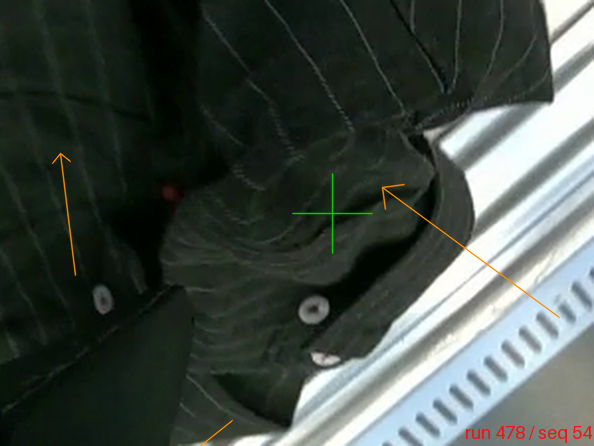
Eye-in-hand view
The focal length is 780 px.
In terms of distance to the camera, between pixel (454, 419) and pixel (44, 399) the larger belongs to pixel (454, 419).
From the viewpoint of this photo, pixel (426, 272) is 0.27 meters away.
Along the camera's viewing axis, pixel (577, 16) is 0.32 meters out.
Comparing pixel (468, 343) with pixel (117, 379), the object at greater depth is pixel (468, 343).
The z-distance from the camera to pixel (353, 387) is 0.37 meters.
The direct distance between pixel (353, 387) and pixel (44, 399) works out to 0.28 meters.
